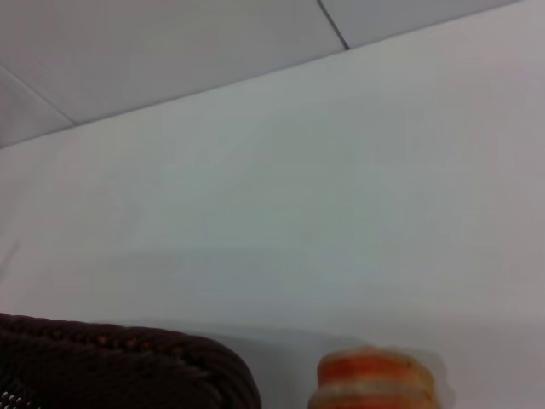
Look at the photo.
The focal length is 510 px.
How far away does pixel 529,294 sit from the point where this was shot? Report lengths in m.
Looks like 0.252 m.
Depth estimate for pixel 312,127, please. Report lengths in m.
Roughly 0.420 m.
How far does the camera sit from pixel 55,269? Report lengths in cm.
50.2 cm from the camera.
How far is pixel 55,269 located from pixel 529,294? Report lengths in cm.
Looks like 41.9 cm.
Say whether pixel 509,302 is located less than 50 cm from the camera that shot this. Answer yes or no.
Yes.
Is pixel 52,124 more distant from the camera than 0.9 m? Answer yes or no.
No.
